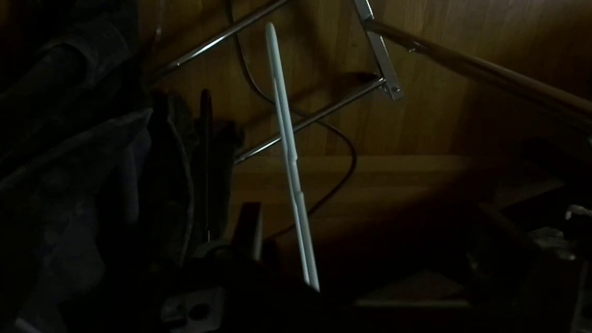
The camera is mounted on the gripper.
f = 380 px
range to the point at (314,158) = 1.05 m
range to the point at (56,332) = 0.42 m
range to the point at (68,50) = 0.57 m
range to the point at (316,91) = 0.98 m
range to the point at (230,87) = 0.94 m
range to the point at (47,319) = 0.43 m
